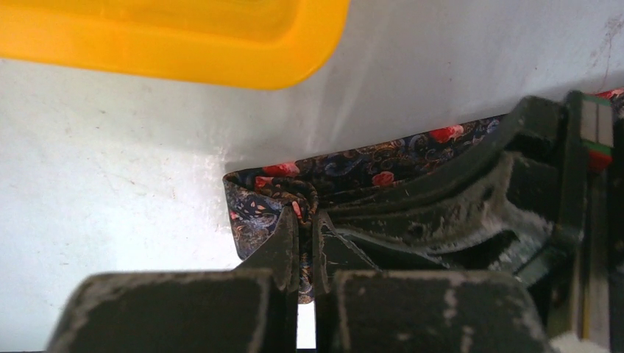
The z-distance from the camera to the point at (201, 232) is 178 mm.
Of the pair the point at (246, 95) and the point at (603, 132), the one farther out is the point at (246, 95).
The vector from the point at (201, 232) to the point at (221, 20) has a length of 131 mm.
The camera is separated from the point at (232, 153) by 155 mm.
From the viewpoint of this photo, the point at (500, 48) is 149 mm away.
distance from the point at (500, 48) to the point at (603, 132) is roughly 80 mm
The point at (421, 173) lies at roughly 174 mm from the camera.
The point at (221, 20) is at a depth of 75 mm.
